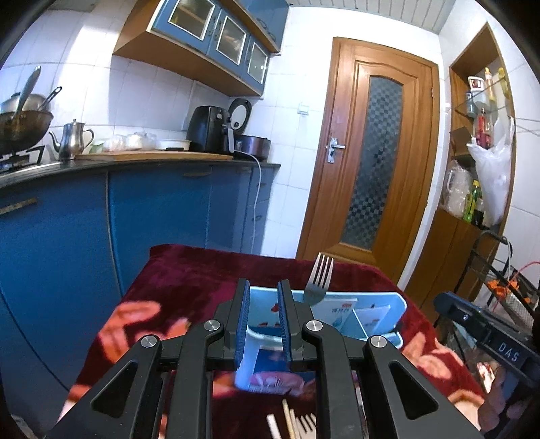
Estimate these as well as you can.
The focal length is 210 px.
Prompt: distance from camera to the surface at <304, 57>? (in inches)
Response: 45.9 in.

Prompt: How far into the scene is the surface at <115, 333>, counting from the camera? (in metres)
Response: About 0.206 m.

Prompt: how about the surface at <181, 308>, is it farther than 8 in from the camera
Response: Yes

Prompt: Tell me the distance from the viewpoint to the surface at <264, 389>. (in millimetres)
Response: I'd estimate 175 mm.

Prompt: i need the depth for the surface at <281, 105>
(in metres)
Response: It's roughly 1.357 m from the lens.

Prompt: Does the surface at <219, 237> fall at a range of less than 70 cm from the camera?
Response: No

